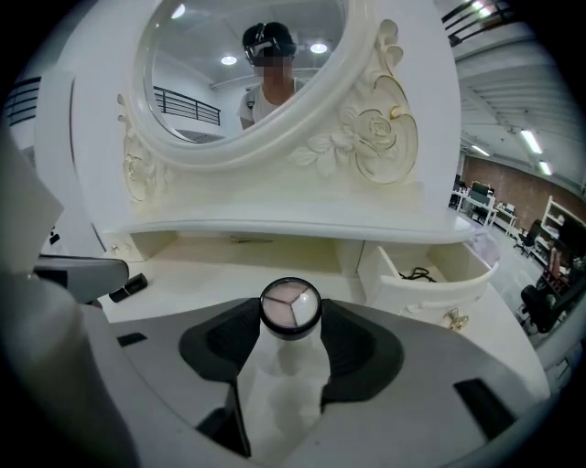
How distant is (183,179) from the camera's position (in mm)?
228

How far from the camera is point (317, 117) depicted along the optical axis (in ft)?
0.522

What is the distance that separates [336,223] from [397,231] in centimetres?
5.7

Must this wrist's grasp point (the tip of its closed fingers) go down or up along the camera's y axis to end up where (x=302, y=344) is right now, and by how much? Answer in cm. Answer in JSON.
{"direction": "down", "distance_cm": 5.3}

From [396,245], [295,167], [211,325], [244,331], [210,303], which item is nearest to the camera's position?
[211,325]

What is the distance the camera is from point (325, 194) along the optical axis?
218mm

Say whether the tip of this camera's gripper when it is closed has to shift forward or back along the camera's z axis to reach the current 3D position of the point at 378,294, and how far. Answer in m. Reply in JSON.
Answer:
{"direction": "back", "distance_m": 0.024}

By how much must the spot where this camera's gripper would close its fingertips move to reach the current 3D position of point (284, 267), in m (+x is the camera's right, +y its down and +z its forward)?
(-0.004, 0.000, 0.099)

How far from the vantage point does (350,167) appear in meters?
0.196

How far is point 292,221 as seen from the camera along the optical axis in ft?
0.413

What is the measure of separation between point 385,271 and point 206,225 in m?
0.181

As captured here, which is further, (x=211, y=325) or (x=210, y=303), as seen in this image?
(x=210, y=303)

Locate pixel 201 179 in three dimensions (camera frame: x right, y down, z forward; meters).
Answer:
(-0.170, -0.101, 0.226)

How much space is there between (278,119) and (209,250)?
10.03 inches

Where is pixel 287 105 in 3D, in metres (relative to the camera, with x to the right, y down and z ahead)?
(-0.005, -0.176, 0.152)

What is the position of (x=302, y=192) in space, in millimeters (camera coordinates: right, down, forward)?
(18, -67, 226)

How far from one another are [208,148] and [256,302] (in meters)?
0.240

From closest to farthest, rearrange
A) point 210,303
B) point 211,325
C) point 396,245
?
point 211,325
point 396,245
point 210,303

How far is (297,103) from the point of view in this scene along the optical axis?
148 mm

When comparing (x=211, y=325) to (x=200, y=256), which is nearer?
(x=211, y=325)

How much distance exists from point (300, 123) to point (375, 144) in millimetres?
110

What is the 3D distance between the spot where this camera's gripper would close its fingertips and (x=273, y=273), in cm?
9.0

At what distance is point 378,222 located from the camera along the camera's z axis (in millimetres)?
115

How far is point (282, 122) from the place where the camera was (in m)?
0.163

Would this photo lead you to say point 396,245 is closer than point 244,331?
No

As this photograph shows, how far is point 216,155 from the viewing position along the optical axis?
192mm

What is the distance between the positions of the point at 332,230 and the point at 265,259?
0.458 feet
